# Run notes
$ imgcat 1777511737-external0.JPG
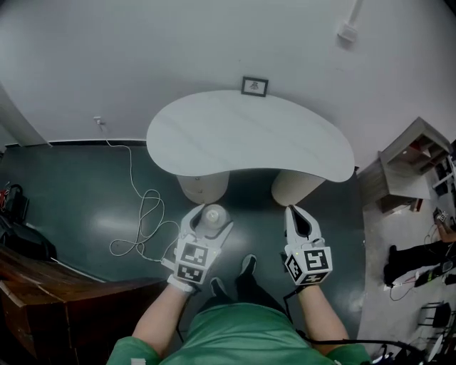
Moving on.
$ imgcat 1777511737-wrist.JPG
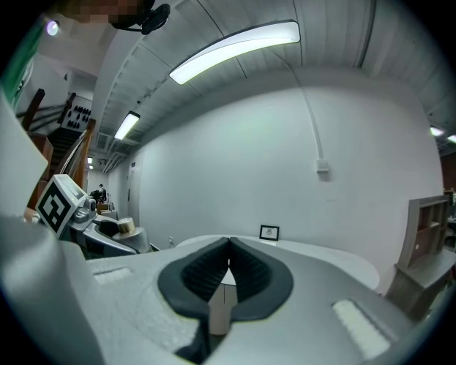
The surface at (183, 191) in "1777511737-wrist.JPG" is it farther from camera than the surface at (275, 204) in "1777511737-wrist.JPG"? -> yes
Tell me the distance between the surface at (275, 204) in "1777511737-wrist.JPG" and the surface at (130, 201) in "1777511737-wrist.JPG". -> roughly 10.8 ft
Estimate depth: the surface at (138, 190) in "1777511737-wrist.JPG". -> roughly 6.8 ft
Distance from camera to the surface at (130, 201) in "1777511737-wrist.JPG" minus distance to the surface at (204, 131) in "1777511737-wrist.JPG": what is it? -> roughly 3.4 ft
